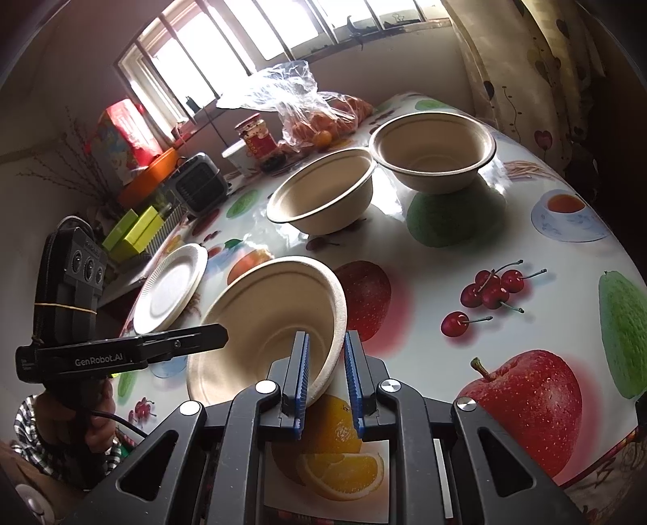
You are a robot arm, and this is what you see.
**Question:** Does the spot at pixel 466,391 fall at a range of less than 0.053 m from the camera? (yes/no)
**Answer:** No

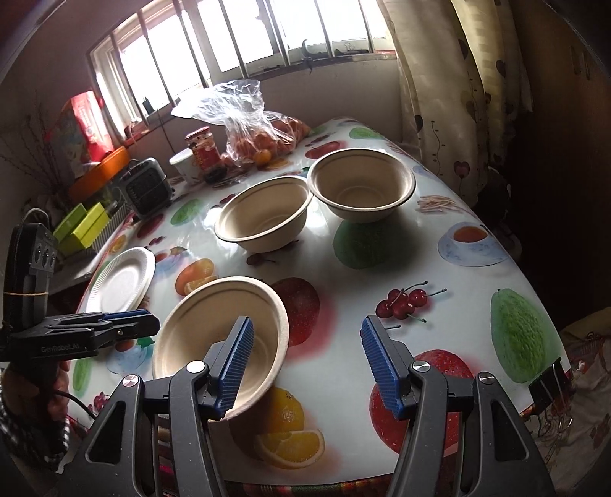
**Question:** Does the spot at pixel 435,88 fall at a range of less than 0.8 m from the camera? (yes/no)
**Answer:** Yes

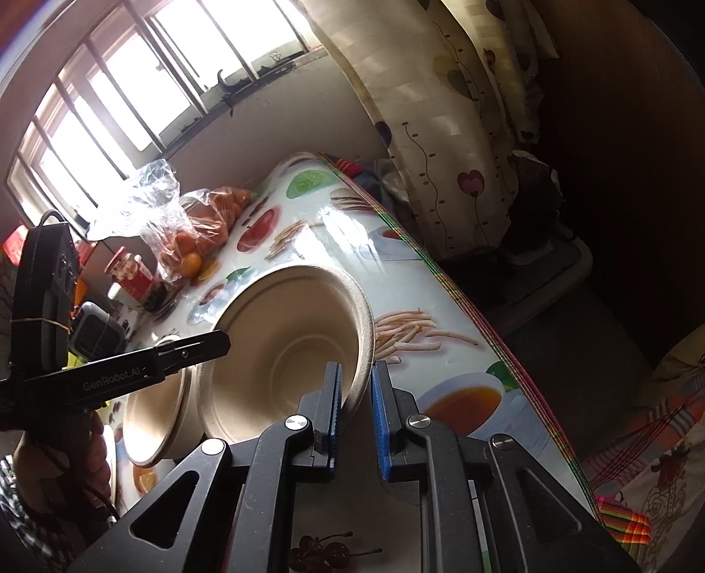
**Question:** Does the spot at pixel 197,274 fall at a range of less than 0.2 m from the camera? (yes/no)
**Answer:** No

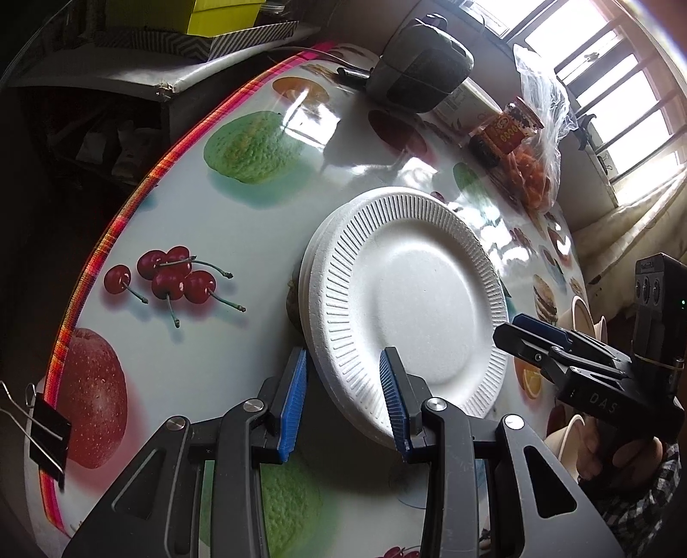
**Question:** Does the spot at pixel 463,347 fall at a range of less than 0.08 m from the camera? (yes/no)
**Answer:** No

